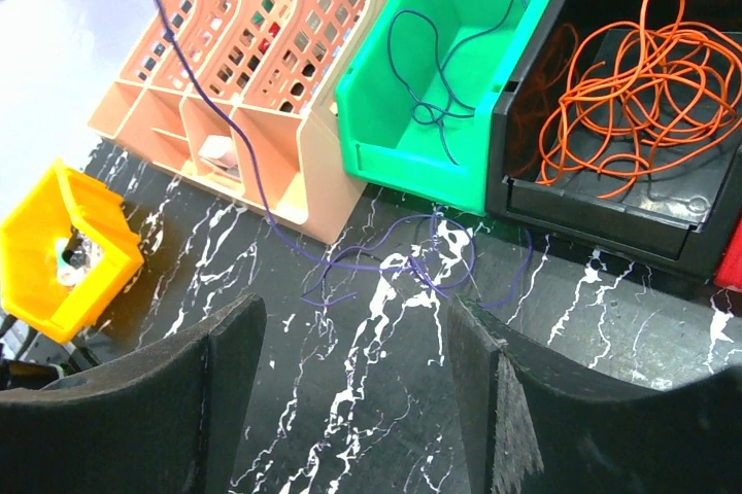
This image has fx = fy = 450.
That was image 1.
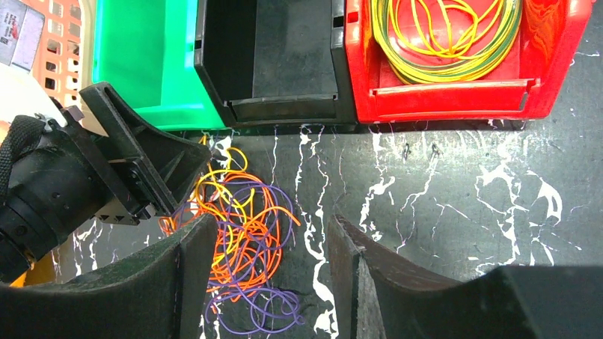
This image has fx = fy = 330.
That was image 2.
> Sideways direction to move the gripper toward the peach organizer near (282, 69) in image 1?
left
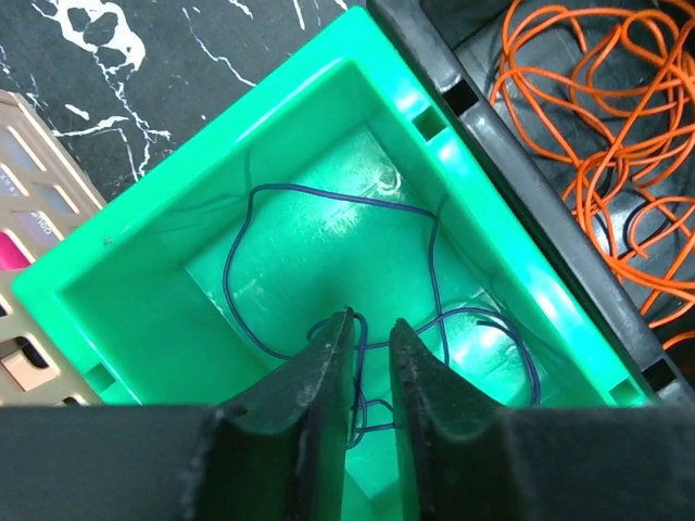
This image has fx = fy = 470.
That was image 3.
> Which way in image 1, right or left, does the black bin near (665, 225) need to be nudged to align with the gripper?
left
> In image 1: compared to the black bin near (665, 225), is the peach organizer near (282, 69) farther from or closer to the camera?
farther
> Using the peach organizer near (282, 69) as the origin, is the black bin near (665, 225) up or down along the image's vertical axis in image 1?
down
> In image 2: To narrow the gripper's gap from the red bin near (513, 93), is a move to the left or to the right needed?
right
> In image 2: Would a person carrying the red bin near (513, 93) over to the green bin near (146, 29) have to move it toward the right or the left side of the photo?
left
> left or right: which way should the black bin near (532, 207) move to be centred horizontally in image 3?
left
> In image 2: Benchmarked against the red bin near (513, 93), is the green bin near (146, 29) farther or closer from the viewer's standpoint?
farther
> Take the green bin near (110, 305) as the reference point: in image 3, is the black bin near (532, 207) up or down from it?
up
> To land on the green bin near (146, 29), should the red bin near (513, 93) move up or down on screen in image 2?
up
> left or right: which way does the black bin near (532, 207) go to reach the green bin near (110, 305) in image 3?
left
